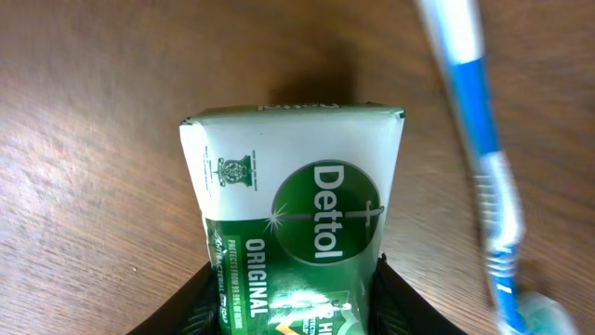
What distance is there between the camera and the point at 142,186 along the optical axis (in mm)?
119

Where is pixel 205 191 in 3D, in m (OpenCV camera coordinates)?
(-0.020, 0.005, 0.066)

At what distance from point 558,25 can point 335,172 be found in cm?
9.7

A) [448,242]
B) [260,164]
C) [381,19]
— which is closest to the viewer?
[260,164]

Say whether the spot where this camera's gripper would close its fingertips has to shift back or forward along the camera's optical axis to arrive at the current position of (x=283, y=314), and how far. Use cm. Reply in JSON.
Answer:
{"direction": "back", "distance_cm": 2.2}

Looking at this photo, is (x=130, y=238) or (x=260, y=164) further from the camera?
(x=130, y=238)

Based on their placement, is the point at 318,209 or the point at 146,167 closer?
the point at 318,209

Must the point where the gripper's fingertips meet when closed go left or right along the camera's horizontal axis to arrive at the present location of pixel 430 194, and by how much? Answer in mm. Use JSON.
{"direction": "right", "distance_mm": 53}

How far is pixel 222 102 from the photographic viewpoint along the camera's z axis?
108 mm

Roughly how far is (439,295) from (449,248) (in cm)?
2.3

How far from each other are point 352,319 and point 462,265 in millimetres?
75

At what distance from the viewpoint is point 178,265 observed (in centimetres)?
13.0

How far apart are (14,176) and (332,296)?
0.132 m

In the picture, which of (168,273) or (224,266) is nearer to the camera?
(224,266)

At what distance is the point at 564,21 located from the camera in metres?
0.098

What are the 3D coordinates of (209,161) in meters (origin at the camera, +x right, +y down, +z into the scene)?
(-0.019, -0.001, 0.064)

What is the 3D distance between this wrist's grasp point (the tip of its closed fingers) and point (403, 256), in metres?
0.055

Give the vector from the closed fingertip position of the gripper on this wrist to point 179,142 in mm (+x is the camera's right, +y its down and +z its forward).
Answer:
(-44, -43, 18)

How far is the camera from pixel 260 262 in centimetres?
7.0

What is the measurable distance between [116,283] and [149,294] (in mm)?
15

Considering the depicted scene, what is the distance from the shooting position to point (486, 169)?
103 mm

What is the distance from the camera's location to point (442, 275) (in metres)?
0.129

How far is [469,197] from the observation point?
117mm

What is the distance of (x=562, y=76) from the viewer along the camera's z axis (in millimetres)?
103

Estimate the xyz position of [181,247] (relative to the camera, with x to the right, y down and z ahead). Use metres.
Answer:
(-0.049, 0.033, 0.127)

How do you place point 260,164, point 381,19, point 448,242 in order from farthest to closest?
1. point 448,242
2. point 381,19
3. point 260,164

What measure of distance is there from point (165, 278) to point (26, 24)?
0.108m
